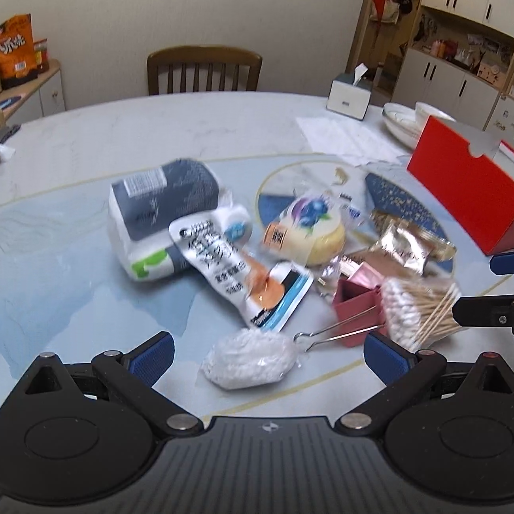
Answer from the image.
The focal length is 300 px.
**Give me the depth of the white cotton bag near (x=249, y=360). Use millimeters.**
Roughly 167 mm.

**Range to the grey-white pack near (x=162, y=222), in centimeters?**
21.6 cm from the camera.

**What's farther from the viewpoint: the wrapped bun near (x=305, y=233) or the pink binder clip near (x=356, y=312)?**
The wrapped bun is the farther one.

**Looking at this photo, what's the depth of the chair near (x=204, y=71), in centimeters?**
I'd say 101.4 cm.

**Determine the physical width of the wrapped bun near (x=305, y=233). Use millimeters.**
Somewhere near 62 mm.

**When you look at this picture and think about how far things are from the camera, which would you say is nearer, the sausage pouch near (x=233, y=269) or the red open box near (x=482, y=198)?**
Looks like the sausage pouch.

